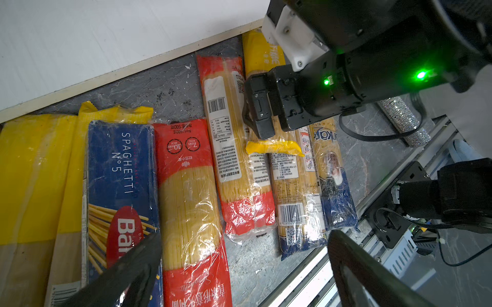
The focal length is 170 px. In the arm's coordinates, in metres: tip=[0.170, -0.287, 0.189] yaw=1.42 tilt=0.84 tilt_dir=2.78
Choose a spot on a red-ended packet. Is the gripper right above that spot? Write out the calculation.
Red-ended packet: at (197, 280)
Going straight down, the gripper lands at: (217, 226)
Offset right in the picture ≈ -0.021 m
Offset up in the picture ≈ -0.056 m
Picture right, in the arm's axes = (cos(yaw), sin(yaw)) = (cos(1.42), sin(1.42)) = (0.150, 0.989)
Picture up, in the arm's axes = (-sin(yaw), cos(yaw)) = (-0.989, 0.150)
Move = offset right * picture right + offset up * picture up = -0.021 * (0.150, 0.989) + (-0.056) * (-0.989, 0.150) = (0.052, -0.029) m
Target = tip + move = (0.170, -0.287) + (0.052, -0.029) = (0.222, -0.316) m
Distance to move = sqrt(0.052^2 + (-0.029)^2) = 0.060 m
Lined up (within 0.02 m)? 0.060 >= 0.02, so no
